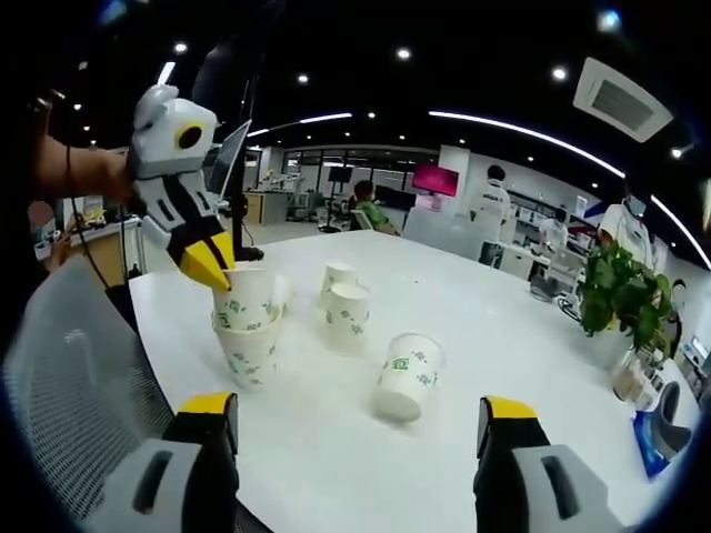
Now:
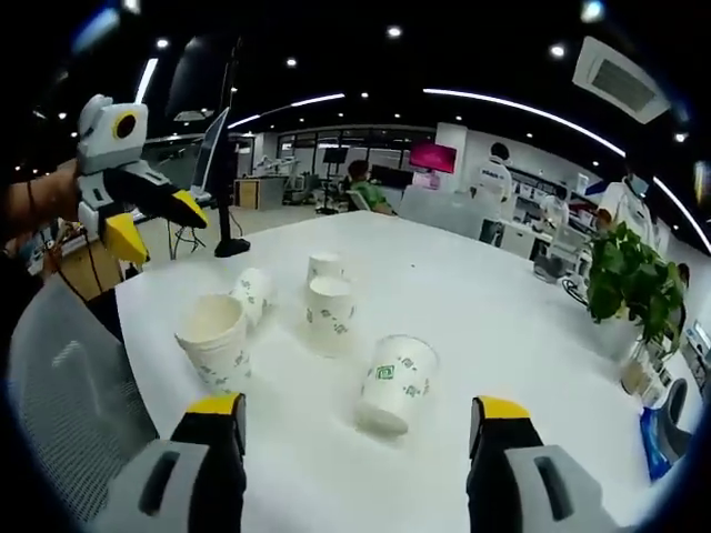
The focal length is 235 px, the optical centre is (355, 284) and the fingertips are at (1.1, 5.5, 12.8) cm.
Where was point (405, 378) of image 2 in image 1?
[418, 369]
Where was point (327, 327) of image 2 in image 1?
[344, 327]
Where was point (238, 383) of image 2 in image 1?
[265, 373]
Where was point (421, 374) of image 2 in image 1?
[431, 367]
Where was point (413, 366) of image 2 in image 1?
[425, 359]
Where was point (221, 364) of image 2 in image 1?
[255, 353]
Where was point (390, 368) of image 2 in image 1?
[405, 360]
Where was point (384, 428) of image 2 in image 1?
[399, 412]
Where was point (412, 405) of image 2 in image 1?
[425, 392]
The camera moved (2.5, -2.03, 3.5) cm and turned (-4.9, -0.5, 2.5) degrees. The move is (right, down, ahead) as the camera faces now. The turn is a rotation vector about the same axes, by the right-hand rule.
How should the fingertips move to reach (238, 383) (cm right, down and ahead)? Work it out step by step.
In image 1: (265, 373)
Lens distortion: too large to triangulate
Depth by eye ≈ 19.7 cm
Right of the camera ≈ -11.6 cm
Down from the camera ≈ 9.9 cm
From the fingertips = (right, down, depth) - fingertips = (-11.6, 9.9, 19.7) - (1.1, 5.5, 12.8) = (-12.7, 4.4, 6.9) cm
Would closing now pinch that exact spot? no
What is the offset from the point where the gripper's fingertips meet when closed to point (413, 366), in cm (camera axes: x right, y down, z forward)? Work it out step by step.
In image 1: (425, 359)
Lens distortion: small
Corrected for the turn = (425, 359) rotated by (4.9, 0.5, -2.5) degrees = (428, 334)
Parallax in y = 334 - 366 = -32 px
Pixels from centre = 334 - 284 = 50 px
Depth = (focal length * move down - pixels from centre * move ahead) / parallax = (235 * (-2.03) - 50 * 3.5) / (-32) = (-477.05 - 175) / (-32) = -652.05 / (-32) = 20.4 cm
Right of the camera ≈ 5.4 cm
Down from the camera ≈ 7.7 cm
From the fingertips = (right, down, depth) - fingertips = (5.4, 7.7, 20.4) - (1.1, 5.5, 12.8) = (4.3, 2.2, 7.6) cm
Would closing now pinch that exact spot? no
